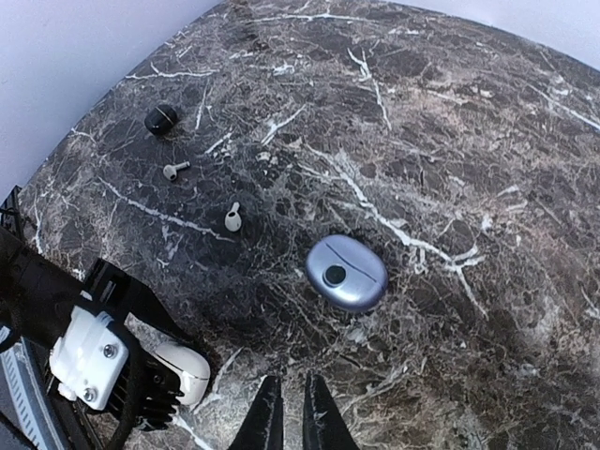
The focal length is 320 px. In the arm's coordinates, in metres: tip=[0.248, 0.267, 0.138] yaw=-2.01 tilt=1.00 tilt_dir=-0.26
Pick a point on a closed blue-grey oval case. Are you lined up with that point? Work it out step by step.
Closed blue-grey oval case: at (346, 272)
Spot straight below the gripper: (343, 391)
Gap right in the image ≈ 0.010 m
Gap up in the image ≈ 0.080 m
Image right, in the arm's axes = (cos(yaw), sin(yaw)) = (cos(-2.01), sin(-2.01)) = (-0.425, -0.905)
Image up, in the arm's axes = (-sin(yaw), cos(yaw)) = (0.905, -0.425)
Move = gap right * image right + gap up * image up = 0.010 * (-0.425, -0.905) + 0.080 * (0.905, -0.425) = (0.068, -0.043) m
Goal = tip + move = (0.248, 0.267) + (0.068, -0.043) = (0.316, 0.224) m
Length of the move = sqrt(0.068^2 + (-0.043)^2) = 0.080 m
Lined up (within 0.02 m)? 0.080 >= 0.02, so no
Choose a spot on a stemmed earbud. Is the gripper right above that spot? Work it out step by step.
Stemmed earbud: at (175, 169)
Spot straight below the gripper: (343, 391)
Gap right in the image ≈ -0.178 m
Gap up in the image ≈ 0.238 m
Image right, in the arm's axes = (cos(yaw), sin(yaw)) = (cos(-2.01), sin(-2.01)) = (-0.425, -0.905)
Image up, in the arm's axes = (-sin(yaw), cos(yaw)) = (0.905, -0.425)
Move = gap right * image right + gap up * image up = -0.178 * (-0.425, -0.905) + 0.238 * (0.905, -0.425) = (0.291, 0.060) m
Goal = tip + move = (0.248, 0.267) + (0.291, 0.060) = (0.539, 0.327) m
Length of the move = sqrt(0.291^2 + 0.060^2) = 0.297 m
Lined up (within 0.02 m)? 0.297 >= 0.02, so no
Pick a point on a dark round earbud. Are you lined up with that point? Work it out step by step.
Dark round earbud: at (161, 118)
Spot straight below the gripper: (343, 391)
Gap right in the image ≈ -0.213 m
Gap up in the image ≈ 0.325 m
Image right, in the arm's axes = (cos(yaw), sin(yaw)) = (cos(-2.01), sin(-2.01)) = (-0.425, -0.905)
Image up, in the arm's axes = (-sin(yaw), cos(yaw)) = (0.905, -0.425)
Move = gap right * image right + gap up * image up = -0.213 * (-0.425, -0.905) + 0.325 * (0.905, -0.425) = (0.385, 0.055) m
Goal = tip + move = (0.248, 0.267) + (0.385, 0.055) = (0.633, 0.322) m
Length of the move = sqrt(0.385^2 + 0.055^2) = 0.389 m
Lined up (within 0.02 m)? 0.389 >= 0.02, so no
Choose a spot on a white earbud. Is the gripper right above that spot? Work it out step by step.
White earbud: at (232, 218)
Spot straight below the gripper: (343, 391)
Gap right in the image ≈ -0.086 m
Gap up in the image ≈ 0.145 m
Image right, in the arm's axes = (cos(yaw), sin(yaw)) = (cos(-2.01), sin(-2.01)) = (-0.425, -0.905)
Image up, in the arm's axes = (-sin(yaw), cos(yaw)) = (0.905, -0.425)
Move = gap right * image right + gap up * image up = -0.086 * (-0.425, -0.905) + 0.145 * (0.905, -0.425) = (0.168, 0.016) m
Goal = tip + move = (0.248, 0.267) + (0.168, 0.016) = (0.416, 0.283) m
Length of the move = sqrt(0.168^2 + 0.016^2) = 0.169 m
Lined up (within 0.02 m)? 0.169 >= 0.02, so no
